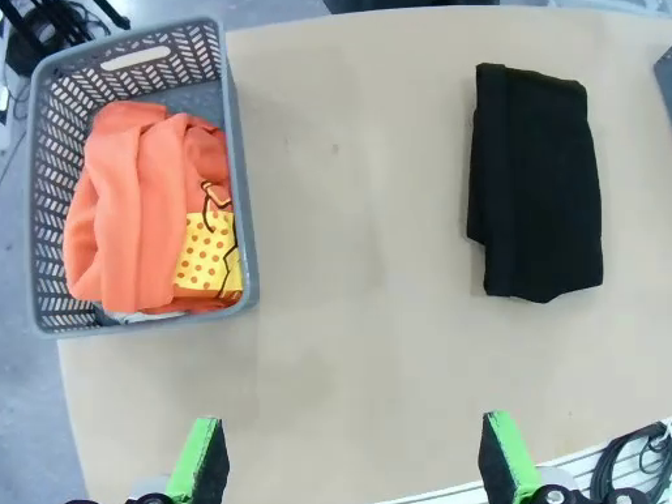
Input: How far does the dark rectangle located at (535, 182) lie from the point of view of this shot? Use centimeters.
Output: The distance from the camera to the dark rectangle located at (535, 182) is 49.2 cm.
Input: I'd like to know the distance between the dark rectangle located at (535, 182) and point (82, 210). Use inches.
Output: Taking depth into account, the dark rectangle located at (535, 182) and point (82, 210) are 18.3 in apart.
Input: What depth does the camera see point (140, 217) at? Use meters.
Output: Seen from the camera, point (140, 217) lies at a depth of 0.348 m.
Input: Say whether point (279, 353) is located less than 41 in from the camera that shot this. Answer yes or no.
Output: Yes.
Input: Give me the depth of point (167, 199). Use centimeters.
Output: In this image, the depth of point (167, 199) is roughly 36.8 cm.
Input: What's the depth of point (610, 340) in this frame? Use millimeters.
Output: The distance between the lens and point (610, 340) is 508 mm.
